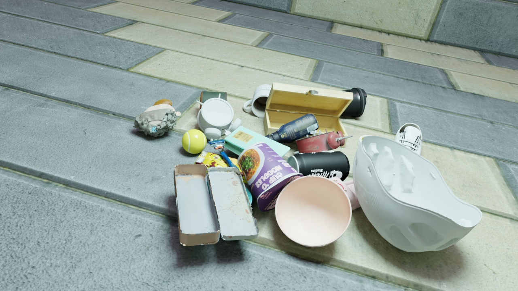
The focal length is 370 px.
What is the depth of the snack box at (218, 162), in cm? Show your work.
Edge pixels: (195, 160), (241, 171)
Physical span ≈ 12.1 cm
Span in the image = √((241 − 195)² + (171 − 160)²) = 47 px
Distance = focal length × physical span / span in the image = 370 × 12.1 / 47 = 95.3 cm
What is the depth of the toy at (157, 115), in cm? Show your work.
Edge pixels: (135, 128), (171, 101)
Physical span ≈ 12.8 cm
Span in the image = √((171 − 135)² + (128 − 101)²) = 45 px
Distance = focal length × physical span / span in the image = 370 × 12.8 / 45 = 105.2 cm
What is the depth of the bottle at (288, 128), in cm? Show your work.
Edge pixels: (271, 139), (316, 118)
Physical span ≈ 14.3 cm
Span in the image = √((316 − 271)² + (139 − 118)²) = 50 px
Distance = focal length × physical span / span in the image = 370 × 14.3 / 50 = 105.8 cm
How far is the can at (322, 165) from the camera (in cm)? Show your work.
Edge pixels: (287, 159), (349, 167)
Physical span ≈ 16.0 cm
Span in the image = √((349 − 287)² + (167 − 159)²) = 63 px
Distance = focal length × physical span / span in the image = 370 × 16.0 / 63 = 94.0 cm
